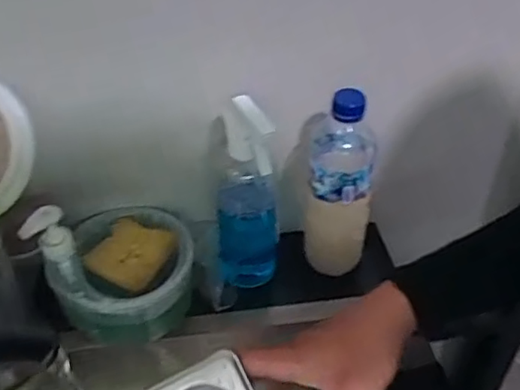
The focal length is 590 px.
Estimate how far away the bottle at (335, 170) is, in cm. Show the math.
Edges: (344, 87), (337, 276)
Real size ≈ 19.9 cm
Size in pixels = sqrt((344 - 337)^2 + (276 - 87)^2) = 189 px
Depth = focal length * real size / size in pixels = 590 * 19.9 / 189 = 62.1 cm
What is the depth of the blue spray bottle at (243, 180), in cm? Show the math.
Edges: (242, 94), (249, 288)
Real size ≈ 19.9 cm
Size in pixels = sqrt((249 - 242)^2 + (288 - 94)^2) = 194 px
Depth = focal length * real size / size in pixels = 590 * 19.9 / 194 = 60.5 cm
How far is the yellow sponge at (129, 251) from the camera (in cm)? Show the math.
Edges: (159, 227), (120, 289)
Real size ≈ 7.9 cm
Size in pixels = sqrt((159 - 120)^2 + (289 - 227)^2) = 73 px
Depth = focal length * real size / size in pixels = 590 * 7.9 / 73 = 63.8 cm
